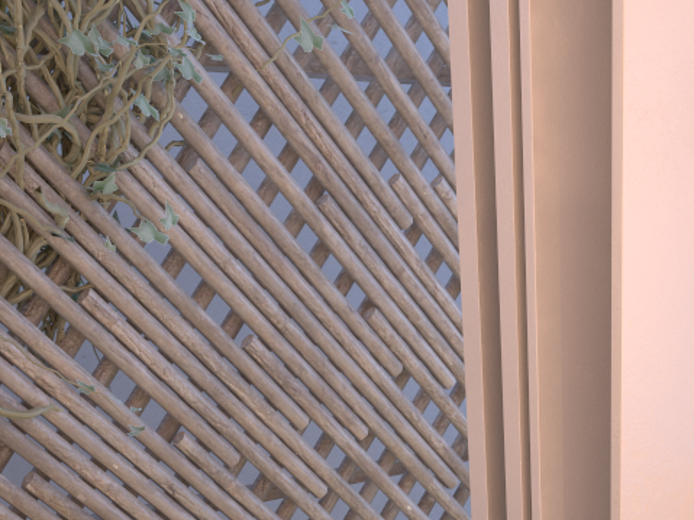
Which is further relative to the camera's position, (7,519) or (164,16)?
(164,16)

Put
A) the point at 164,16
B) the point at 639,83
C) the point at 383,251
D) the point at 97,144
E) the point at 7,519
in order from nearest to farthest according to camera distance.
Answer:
the point at 639,83 < the point at 7,519 < the point at 97,144 < the point at 164,16 < the point at 383,251

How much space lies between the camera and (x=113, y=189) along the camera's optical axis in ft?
7.54

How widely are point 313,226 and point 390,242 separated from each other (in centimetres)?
20

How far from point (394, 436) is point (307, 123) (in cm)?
61

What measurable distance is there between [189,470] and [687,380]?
66.3 inches

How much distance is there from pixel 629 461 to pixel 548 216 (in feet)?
0.53

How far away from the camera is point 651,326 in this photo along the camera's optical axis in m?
0.77

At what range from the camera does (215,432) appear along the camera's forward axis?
241 cm

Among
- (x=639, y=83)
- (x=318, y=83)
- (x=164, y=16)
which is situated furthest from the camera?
(x=318, y=83)

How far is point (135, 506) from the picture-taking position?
2.28m

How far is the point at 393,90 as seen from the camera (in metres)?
2.72

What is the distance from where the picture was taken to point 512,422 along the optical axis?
0.84 metres

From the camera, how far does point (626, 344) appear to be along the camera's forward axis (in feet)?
2.49

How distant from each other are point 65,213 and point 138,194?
18cm

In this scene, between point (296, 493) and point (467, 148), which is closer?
point (467, 148)

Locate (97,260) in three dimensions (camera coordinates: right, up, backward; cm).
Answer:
(-43, -1, -231)

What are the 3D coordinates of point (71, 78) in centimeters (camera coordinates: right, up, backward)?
(-43, 25, -228)

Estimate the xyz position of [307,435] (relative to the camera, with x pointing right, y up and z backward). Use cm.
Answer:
(-14, -52, -407)

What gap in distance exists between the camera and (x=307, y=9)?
13.6 feet

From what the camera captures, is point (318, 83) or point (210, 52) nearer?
point (210, 52)

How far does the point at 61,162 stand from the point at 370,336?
685 mm

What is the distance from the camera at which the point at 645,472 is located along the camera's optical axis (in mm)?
767
